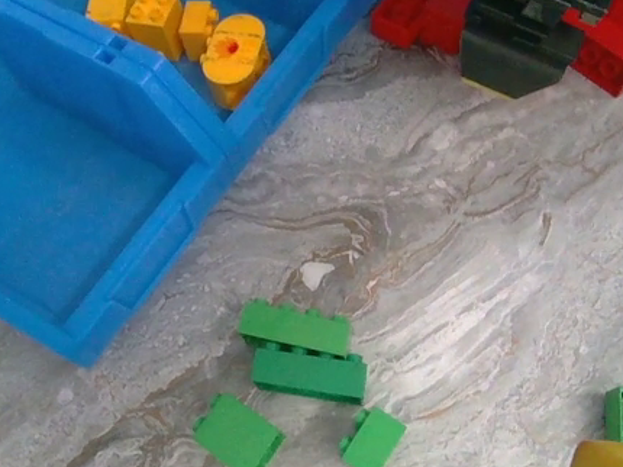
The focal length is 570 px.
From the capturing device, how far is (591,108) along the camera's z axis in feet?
1.333

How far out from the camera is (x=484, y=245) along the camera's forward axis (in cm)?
37.1

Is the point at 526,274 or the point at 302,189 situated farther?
the point at 302,189

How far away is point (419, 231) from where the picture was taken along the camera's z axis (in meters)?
0.378

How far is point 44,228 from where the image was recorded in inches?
15.79

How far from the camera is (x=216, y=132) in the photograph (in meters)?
0.345

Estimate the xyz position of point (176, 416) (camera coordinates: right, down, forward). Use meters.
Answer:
(-0.084, 0.113, 0.340)

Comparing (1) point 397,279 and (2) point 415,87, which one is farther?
(2) point 415,87

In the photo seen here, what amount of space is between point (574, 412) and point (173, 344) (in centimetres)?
24.2

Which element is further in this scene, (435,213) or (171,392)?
(435,213)

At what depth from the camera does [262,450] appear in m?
0.299

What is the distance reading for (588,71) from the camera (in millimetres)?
411

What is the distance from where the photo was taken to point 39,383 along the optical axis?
0.356 meters

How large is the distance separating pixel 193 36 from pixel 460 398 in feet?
1.028

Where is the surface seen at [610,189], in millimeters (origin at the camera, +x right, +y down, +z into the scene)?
(192, -28, 379)

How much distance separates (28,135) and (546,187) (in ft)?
1.258

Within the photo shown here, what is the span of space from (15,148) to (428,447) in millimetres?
370
